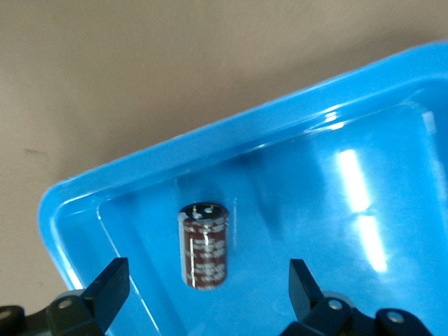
Do you know how wide the brown electrolytic capacitor seen at [204, 245] is, in inches?
1.1 inches.
How long is the brown electrolytic capacitor seen at [204, 245] please, in inches?
2.1 inches.
Find the depth of the tray seen at [211, 134]. Report lengths in inches.
5.2 inches.
